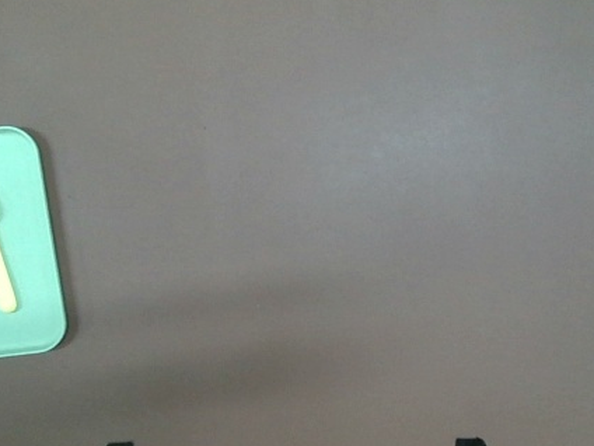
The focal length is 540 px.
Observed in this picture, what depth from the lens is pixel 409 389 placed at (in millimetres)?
639

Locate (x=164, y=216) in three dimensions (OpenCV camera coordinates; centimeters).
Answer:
(-15.4, -0.7, 64.9)

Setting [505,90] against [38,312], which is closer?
[505,90]

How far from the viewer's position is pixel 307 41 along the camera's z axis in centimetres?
63.0

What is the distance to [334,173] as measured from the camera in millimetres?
634

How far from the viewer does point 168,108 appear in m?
0.644

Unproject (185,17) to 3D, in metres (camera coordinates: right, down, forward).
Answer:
(-0.126, -0.233, 0.638)

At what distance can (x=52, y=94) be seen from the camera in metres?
0.651

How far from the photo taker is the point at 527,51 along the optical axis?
0.614 m

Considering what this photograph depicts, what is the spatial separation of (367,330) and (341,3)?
1.243ft

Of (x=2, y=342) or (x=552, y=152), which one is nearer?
(x=552, y=152)

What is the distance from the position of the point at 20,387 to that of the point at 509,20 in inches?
28.54

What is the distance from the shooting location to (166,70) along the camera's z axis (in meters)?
0.642

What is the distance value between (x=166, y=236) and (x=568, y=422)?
0.536m

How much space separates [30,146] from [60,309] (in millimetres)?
193

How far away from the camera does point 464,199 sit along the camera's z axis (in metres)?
0.626

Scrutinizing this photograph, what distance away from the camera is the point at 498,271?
626mm

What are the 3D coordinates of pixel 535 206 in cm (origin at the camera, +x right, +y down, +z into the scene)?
(28.1, -1.9, 62.0)

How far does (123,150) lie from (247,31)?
19.8cm

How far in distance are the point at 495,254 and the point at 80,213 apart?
491 mm
